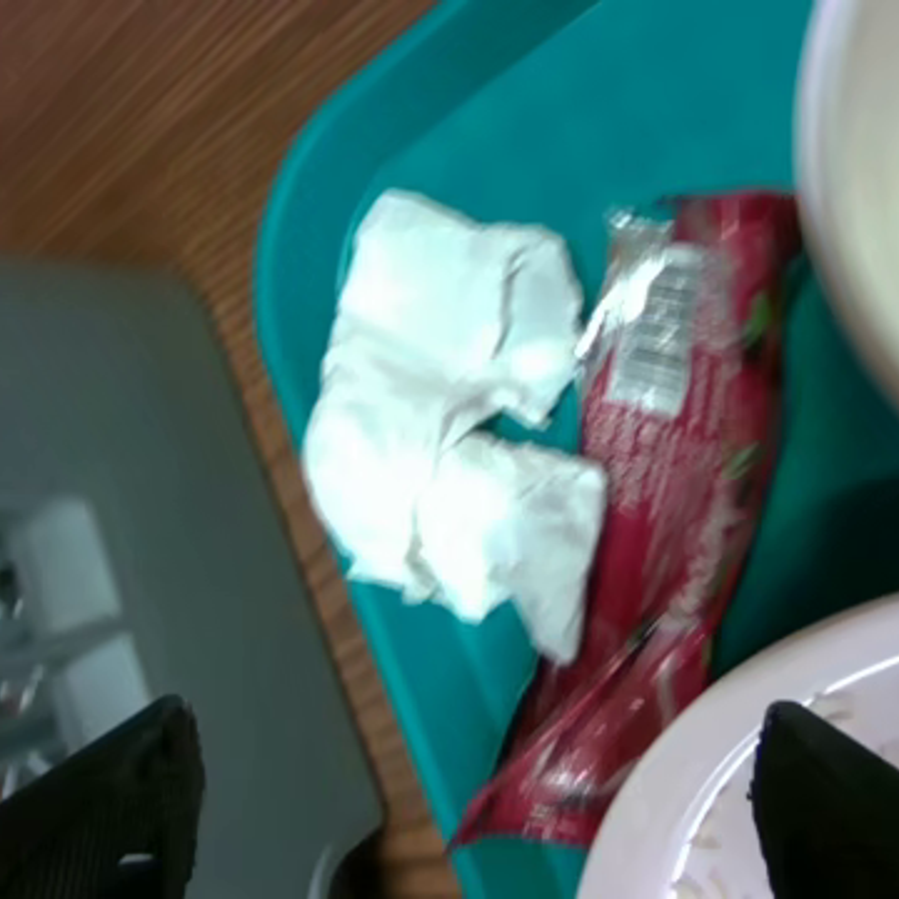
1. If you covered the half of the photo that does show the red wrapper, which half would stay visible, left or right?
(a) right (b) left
b
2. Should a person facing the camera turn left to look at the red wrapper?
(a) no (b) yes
b
